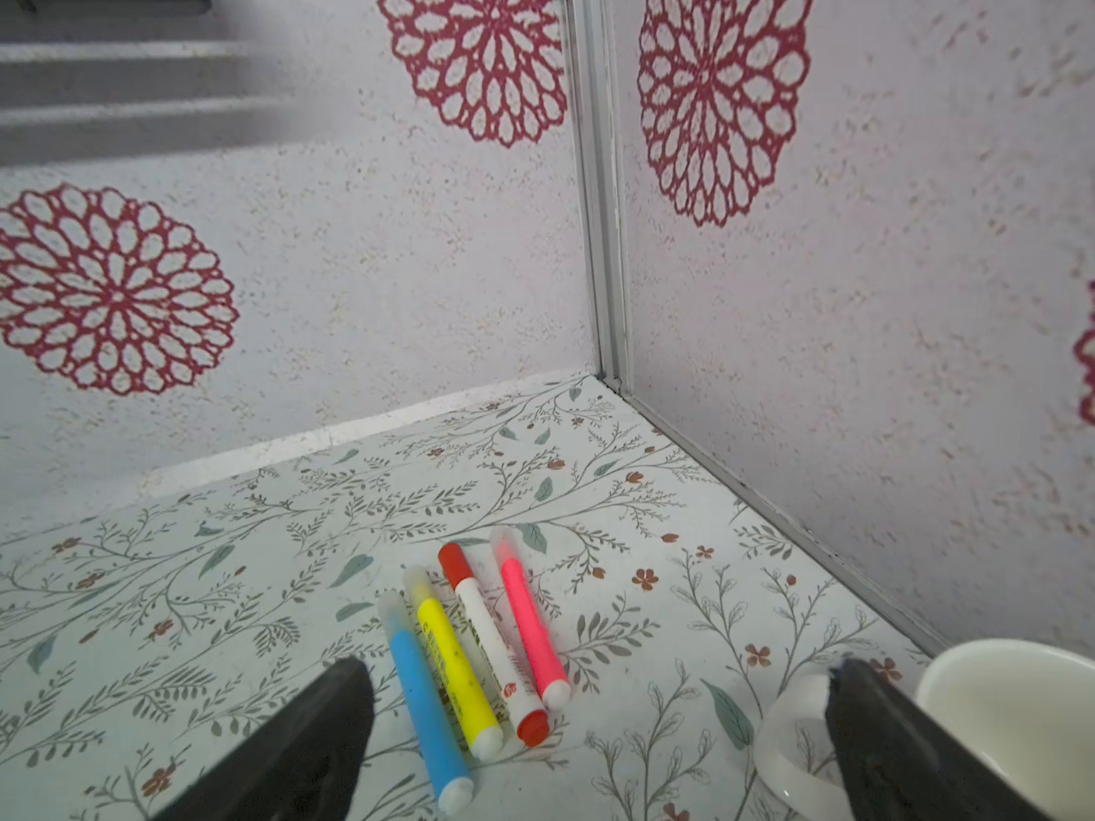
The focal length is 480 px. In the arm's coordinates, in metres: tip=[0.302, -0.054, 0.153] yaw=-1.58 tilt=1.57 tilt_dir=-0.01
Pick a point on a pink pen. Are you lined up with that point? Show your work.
Pink pen: pixel (548, 673)
Spot straight below the gripper: below the image
Offset right in the image ≈ -0.042 m
Offset up in the image ≈ 0.101 m
Image right, in the arm's axes = (cos(yaw), sin(yaw)) = (cos(-1.58), sin(-1.58)) = (-0.009, -1.000)
Image up, in the arm's axes = (-sin(yaw), cos(yaw)) = (1.000, -0.009)
Move = offset right · image right + offset up · image up = -0.042 · (-0.009, -1.000) + 0.101 · (1.000, -0.009) = (0.101, 0.041) m
Target = tip + move = (0.302, -0.054) + (0.101, 0.041) = (0.403, -0.013) m
Length of the move = √(0.101² + 0.041²) = 0.109 m
Lined up (within 0.02 m)? 0.109 ≥ 0.02, so no
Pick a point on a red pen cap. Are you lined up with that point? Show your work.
Red pen cap: pixel (453, 558)
Spot straight below the gripper: below the image
Offset right in the image ≈ -0.114 m
Offset up in the image ≈ 0.184 m
Image right, in the arm's axes = (cos(yaw), sin(yaw)) = (cos(-1.58), sin(-1.58)) = (-0.009, -1.000)
Image up, in the arm's axes = (-sin(yaw), cos(yaw)) = (1.000, -0.009)
Move = offset right · image right + offset up · image up = -0.114 · (-0.009, -1.000) + 0.184 · (1.000, -0.009) = (0.185, 0.112) m
Target = tip + move = (0.302, -0.054) + (0.185, 0.112) = (0.487, 0.058) m
Length of the move = √(0.185² + 0.112²) = 0.216 m
Lined up (within 0.02 m)? 0.216 ≥ 0.02, so no
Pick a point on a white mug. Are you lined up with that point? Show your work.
White mug: pixel (1093, 748)
Spot straight below the gripper: below the image
Offset right in the image ≈ 0.140 m
Offset up in the image ≈ 0.022 m
Image right, in the arm's axes = (cos(yaw), sin(yaw)) = (cos(-1.58), sin(-1.58)) = (-0.009, -1.000)
Image up, in the arm's axes = (-sin(yaw), cos(yaw)) = (1.000, -0.009)
Move = offset right · image right + offset up · image up = 0.140 · (-0.009, -1.000) + 0.022 · (1.000, -0.009) = (0.021, -0.140) m
Target = tip + move = (0.302, -0.054) + (0.021, -0.140) = (0.323, -0.194) m
Length of the move = √(0.021² + (-0.140)²) = 0.142 m
Lined up (within 0.02 m)? 0.142 ≥ 0.02, so no
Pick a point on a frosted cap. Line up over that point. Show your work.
Frosted cap: pixel (416, 578)
Spot straight below the gripper: below the image
Offset right in the image ≈ -0.137 m
Offset up in the image ≈ 0.173 m
Image right, in the arm's axes = (cos(yaw), sin(yaw)) = (cos(-1.58), sin(-1.58)) = (-0.009, -1.000)
Image up, in the arm's axes = (-sin(yaw), cos(yaw)) = (1.000, -0.009)
Move = offset right · image right + offset up · image up = -0.137 · (-0.009, -1.000) + 0.173 · (1.000, -0.009) = (0.174, 0.135) m
Target = tip + move = (0.302, -0.054) + (0.174, 0.135) = (0.476, 0.081) m
Length of the move = √(0.174² + 0.135²) = 0.220 m
Lined up before the move (within 0.02 m)? 0.220 ≥ 0.02, so no
